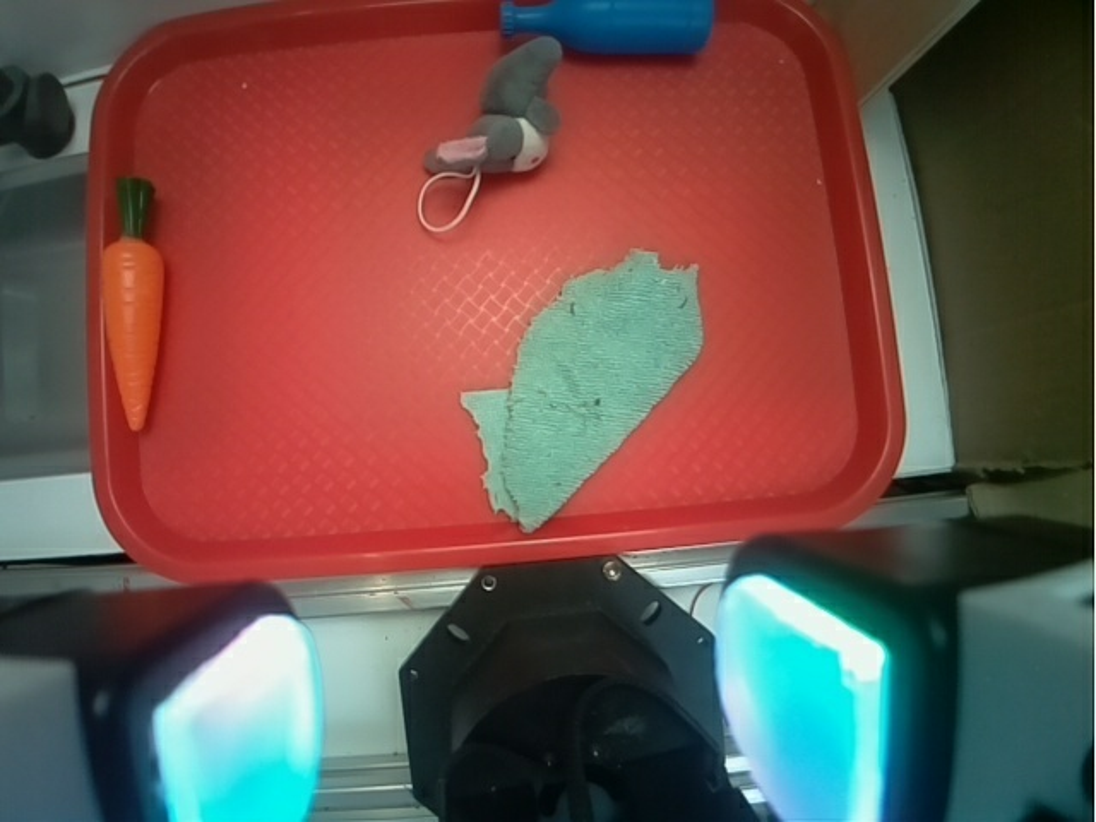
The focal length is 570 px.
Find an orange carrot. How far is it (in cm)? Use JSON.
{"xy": [132, 309], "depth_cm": 27.6}
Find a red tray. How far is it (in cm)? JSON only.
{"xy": [343, 497], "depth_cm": 28.6}
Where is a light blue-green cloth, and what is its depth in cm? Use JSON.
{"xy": [589, 386], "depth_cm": 28.2}
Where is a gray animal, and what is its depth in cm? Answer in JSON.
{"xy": [507, 120], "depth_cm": 26.4}
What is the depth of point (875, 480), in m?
0.277
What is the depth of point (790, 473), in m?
0.289
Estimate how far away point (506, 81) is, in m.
0.260
